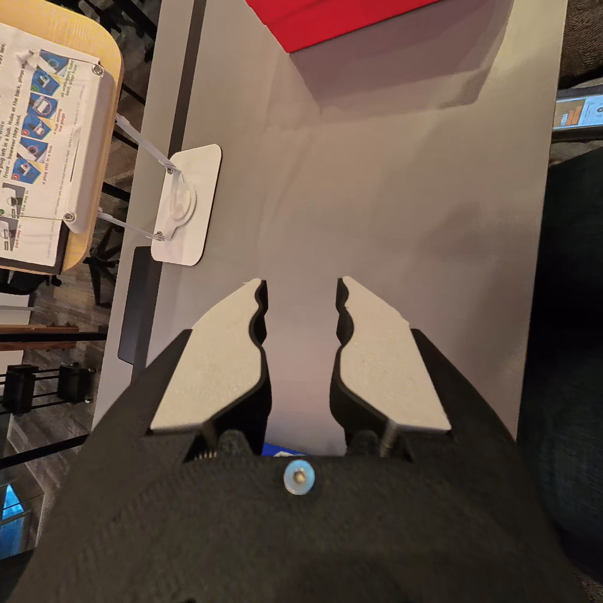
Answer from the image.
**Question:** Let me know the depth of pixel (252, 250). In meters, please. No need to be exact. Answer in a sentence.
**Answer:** In this image, the depth of pixel (252, 250) is roughly 0.39m.

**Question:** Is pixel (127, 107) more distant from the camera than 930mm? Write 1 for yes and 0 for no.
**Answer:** 1

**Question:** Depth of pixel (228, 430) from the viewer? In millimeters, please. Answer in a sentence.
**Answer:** Pixel (228, 430) has a depth from the camera of 60mm.

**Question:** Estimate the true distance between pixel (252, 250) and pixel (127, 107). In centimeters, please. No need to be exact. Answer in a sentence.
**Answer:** The segment joining pixel (252, 250) and pixel (127, 107) has a length of 291cm.

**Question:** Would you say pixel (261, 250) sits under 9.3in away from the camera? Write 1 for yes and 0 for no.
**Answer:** 0

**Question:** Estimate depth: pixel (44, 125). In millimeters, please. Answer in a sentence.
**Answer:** Pixel (44, 125) is at a depth of 319mm.

